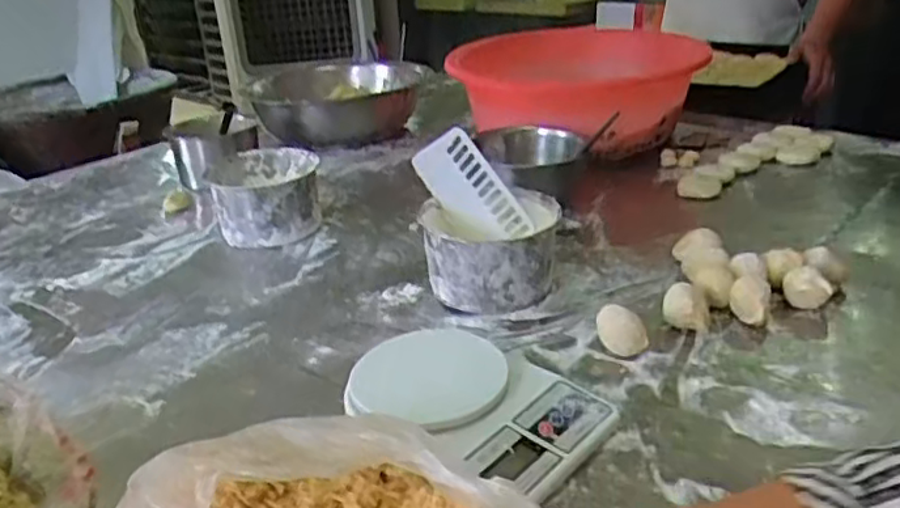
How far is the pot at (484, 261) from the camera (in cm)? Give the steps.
Edge pixels: (417, 216), (561, 216)
Actual span: about 15.7 cm
Span in pixels = 561 - 417 = 144 px
Focal length: about 750 px
Distance from the camera = focal length * actual span / span in pixels = 750 * 15.7 / 144 = 81.8 cm
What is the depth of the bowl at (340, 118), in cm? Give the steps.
Edge pixels: (243, 92), (420, 86)
Actual span: about 35.2 cm
Span in pixels = sqrt((420 - 243)^2 + (92 - 86)^2) = 177 px
Distance from the camera = focal length * actual span / span in pixels = 750 * 35.2 / 177 = 149.2 cm
